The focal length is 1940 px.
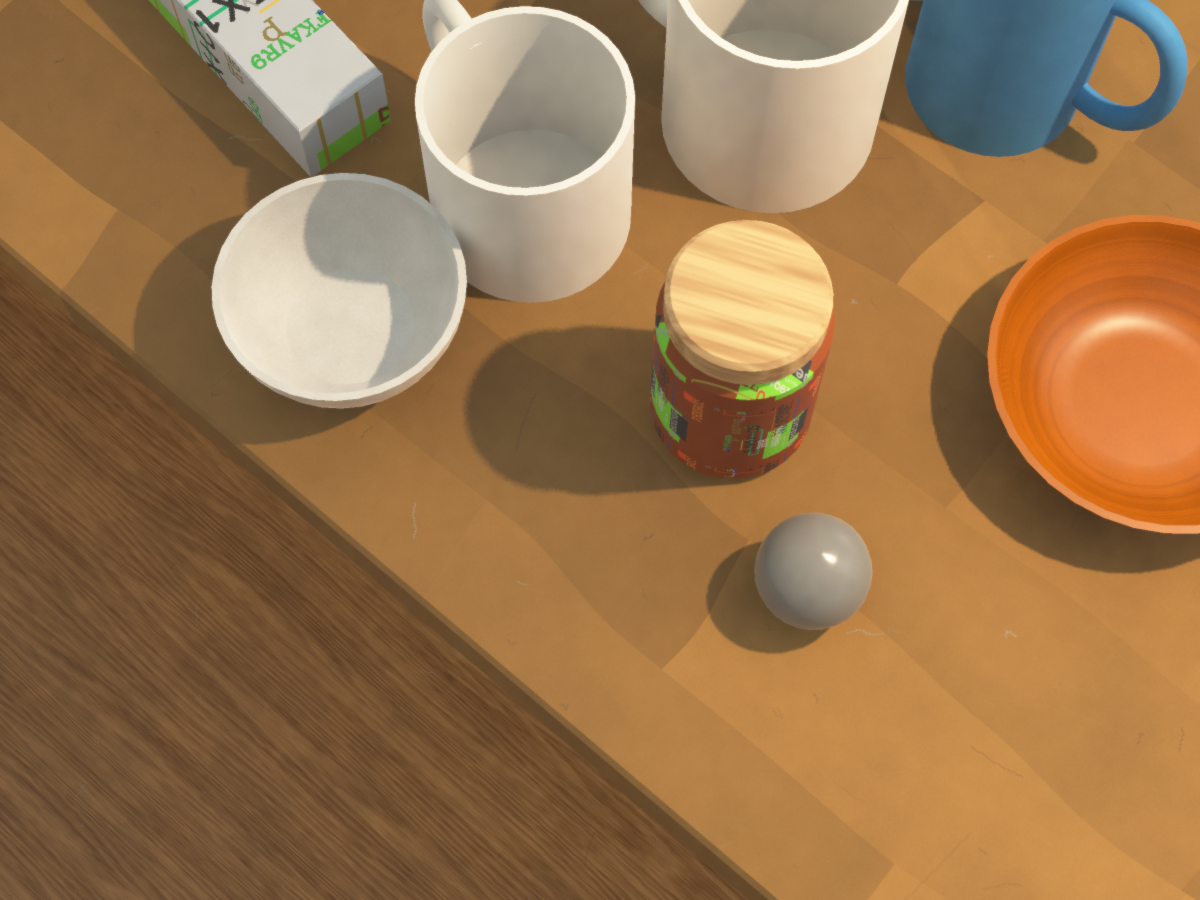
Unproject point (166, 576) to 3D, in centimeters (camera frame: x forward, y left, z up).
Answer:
(159.4, 35.6, -10.4)

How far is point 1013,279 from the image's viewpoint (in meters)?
0.74

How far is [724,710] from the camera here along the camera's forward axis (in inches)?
28.05

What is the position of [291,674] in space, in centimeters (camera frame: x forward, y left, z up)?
(156.3, 24.8, -18.1)

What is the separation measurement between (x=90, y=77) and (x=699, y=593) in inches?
13.31

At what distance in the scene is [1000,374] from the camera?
0.73 m

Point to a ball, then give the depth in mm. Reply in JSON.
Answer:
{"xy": [813, 571], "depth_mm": 689}

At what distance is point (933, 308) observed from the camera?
2.541ft

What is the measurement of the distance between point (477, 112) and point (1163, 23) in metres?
0.26

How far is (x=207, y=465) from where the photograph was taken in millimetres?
1631

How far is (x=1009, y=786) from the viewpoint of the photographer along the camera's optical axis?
702 mm

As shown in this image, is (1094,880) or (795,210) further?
(795,210)

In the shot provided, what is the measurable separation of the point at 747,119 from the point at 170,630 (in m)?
0.98

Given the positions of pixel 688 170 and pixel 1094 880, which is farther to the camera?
pixel 688 170

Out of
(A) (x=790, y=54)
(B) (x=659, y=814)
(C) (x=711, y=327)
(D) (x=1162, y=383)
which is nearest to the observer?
(C) (x=711, y=327)

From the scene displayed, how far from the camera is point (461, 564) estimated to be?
733 mm

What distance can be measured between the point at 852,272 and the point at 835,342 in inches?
1.27

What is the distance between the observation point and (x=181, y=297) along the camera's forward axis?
77.5 centimetres
